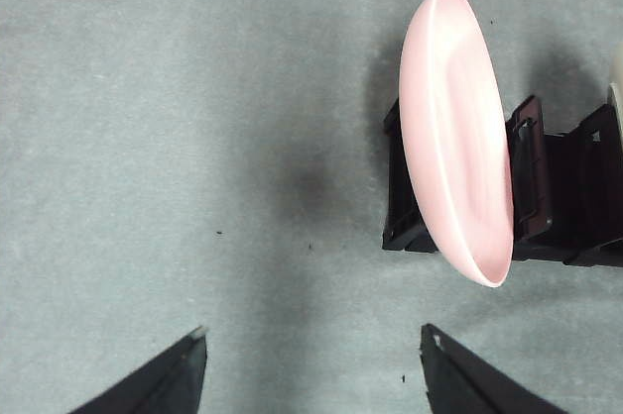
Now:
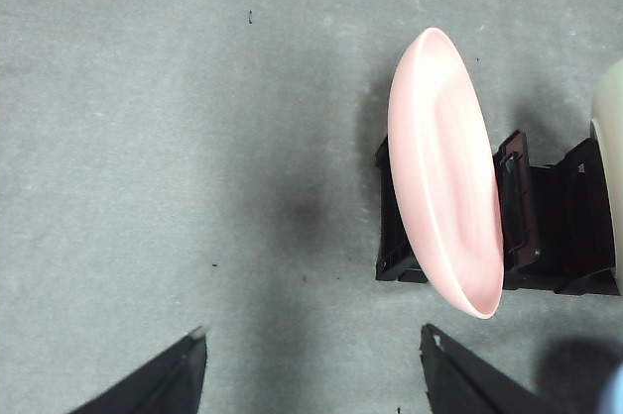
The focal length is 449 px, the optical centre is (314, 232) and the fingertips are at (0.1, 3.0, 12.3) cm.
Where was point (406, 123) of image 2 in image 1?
[418, 90]
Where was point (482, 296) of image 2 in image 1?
[491, 265]
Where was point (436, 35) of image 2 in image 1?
out of view
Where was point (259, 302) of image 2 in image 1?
[264, 270]
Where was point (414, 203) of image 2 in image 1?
[424, 171]
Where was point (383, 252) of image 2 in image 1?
[390, 220]
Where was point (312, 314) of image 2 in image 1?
[318, 283]
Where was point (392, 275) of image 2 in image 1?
[399, 244]
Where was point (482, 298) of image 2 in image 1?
[491, 266]
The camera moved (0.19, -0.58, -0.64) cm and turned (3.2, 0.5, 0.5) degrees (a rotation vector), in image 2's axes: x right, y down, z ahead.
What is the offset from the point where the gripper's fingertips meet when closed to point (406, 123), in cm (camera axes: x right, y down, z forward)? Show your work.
In image 1: (418, 90)
Lens distortion: small
Without the rotation = (418, 90) rotated by (-3.2, -0.5, -0.5) degrees = (411, 117)
Disparity in y = 117 − 123 = -6 px, too small to triangulate
Depth ≈ 24.7 cm
Right of the camera = (x − centre x) × depth / focal length = (406 − 314) × 24.7 / 449 = 5.1 cm
Down from the camera = (y − centre y) × depth / focal length = (123 − 232) × 24.7 / 449 = -6.0 cm
From the fingertips = (right, down, depth) − fingertips = (5.1, -6.0, 24.7) − (0.1, 3.0, 12.3) = (5.0, -9.0, 12.4) cm
Would closing now pinch that exact spot? no
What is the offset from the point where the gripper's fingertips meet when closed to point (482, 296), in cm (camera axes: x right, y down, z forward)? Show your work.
In image 1: (491, 265)
Lens distortion: small
Without the rotation = (491, 265) rotated by (-3.2, -0.5, -0.5) degrees = (488, 289)
Disparity in y = 289 − 296 = -7 px, too small to triangulate
Depth ≈ 32.4 cm
Right of the camera = (x − centre x) × depth / focal length = (482 − 314) × 32.4 / 449 = 12.1 cm
Down from the camera = (y − centre y) × depth / focal length = (296 − 232) × 32.4 / 449 = 4.6 cm
From the fingertips = (right, down, depth) − fingertips = (12.1, 4.6, 32.4) − (0.1, 3.0, 12.3) = (12.0, 1.6, 20.1) cm
Would closing now pinch that exact spot? no
